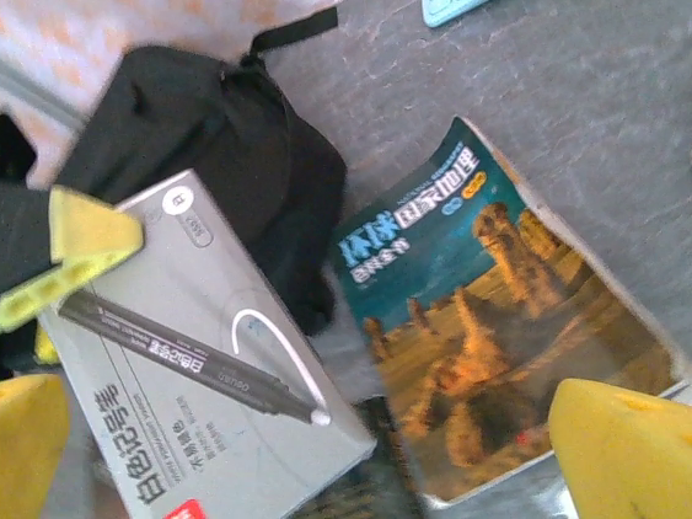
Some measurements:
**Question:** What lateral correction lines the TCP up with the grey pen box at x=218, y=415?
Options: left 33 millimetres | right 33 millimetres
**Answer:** left 33 millimetres

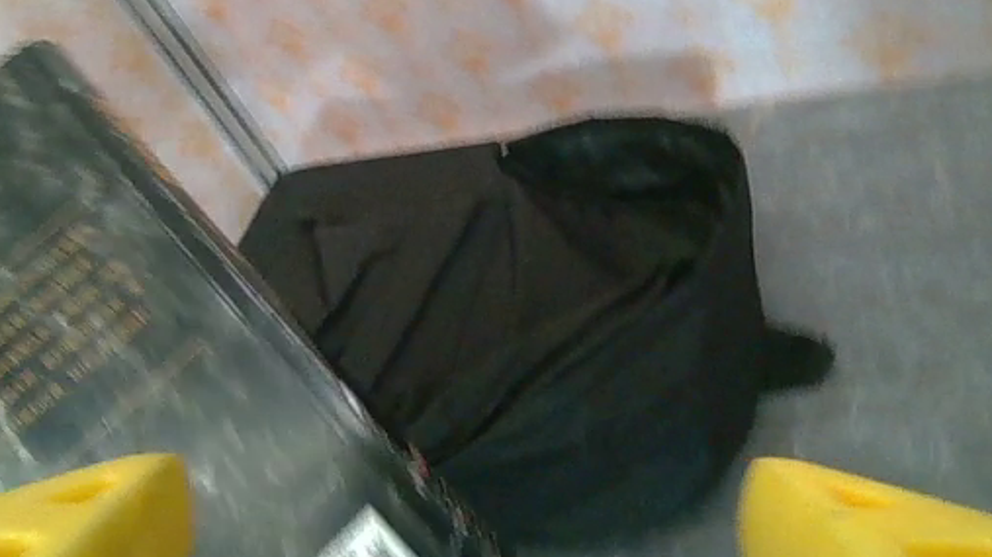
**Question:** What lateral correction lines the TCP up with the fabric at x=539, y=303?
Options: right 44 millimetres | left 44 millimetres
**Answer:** right 44 millimetres

